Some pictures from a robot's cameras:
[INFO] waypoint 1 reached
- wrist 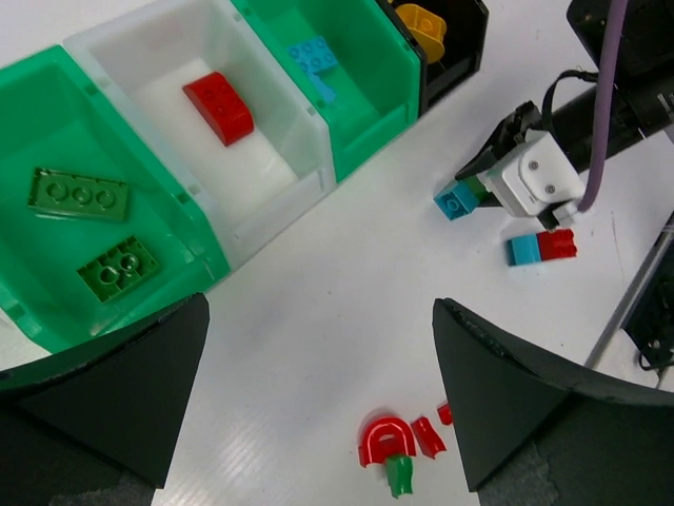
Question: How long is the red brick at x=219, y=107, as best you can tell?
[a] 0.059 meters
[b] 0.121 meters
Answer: a

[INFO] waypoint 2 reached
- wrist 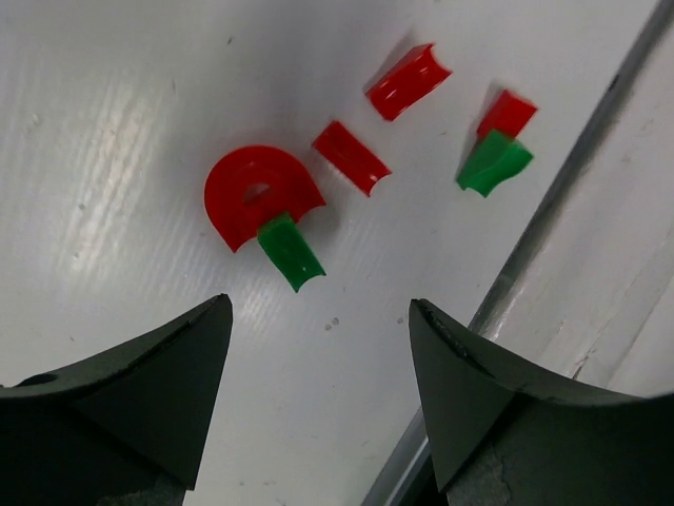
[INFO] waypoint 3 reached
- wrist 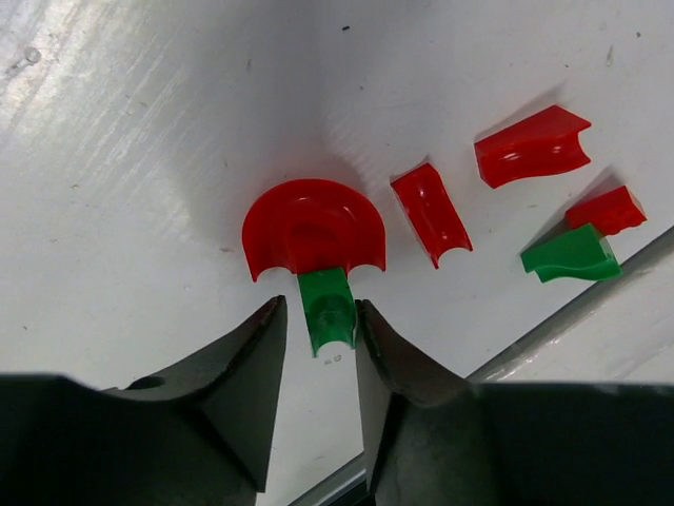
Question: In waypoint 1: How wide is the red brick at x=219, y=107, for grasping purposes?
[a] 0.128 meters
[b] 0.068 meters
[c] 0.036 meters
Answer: c

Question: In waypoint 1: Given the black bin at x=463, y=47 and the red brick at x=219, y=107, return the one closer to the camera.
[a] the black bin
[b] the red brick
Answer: b

